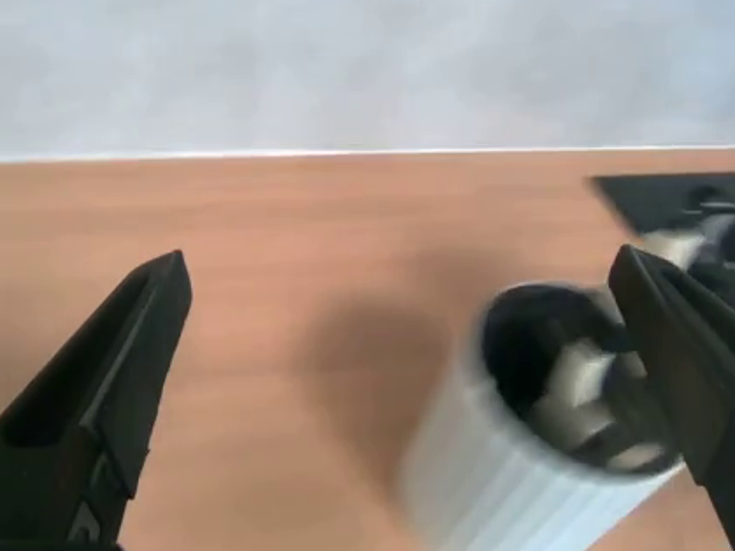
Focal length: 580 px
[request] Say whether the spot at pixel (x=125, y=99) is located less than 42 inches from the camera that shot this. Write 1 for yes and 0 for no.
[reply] 1
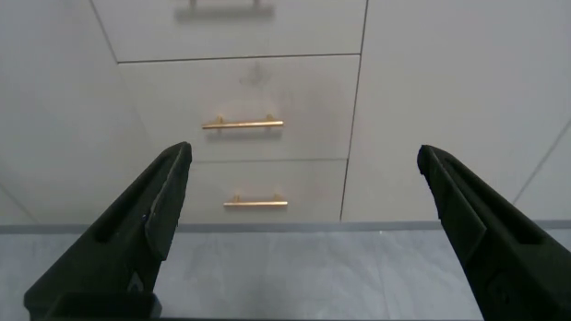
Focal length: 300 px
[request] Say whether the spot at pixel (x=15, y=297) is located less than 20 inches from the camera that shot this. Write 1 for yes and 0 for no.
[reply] 0
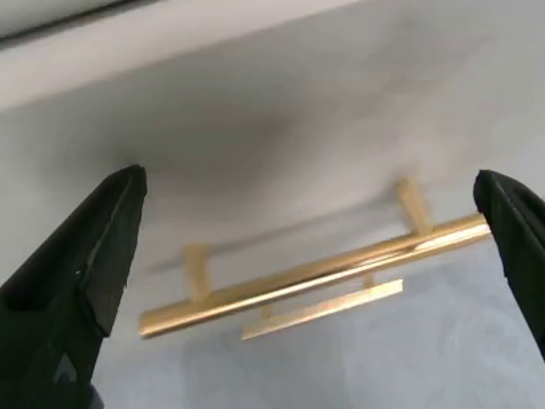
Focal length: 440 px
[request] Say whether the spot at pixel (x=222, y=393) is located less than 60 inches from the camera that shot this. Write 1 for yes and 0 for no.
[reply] 1
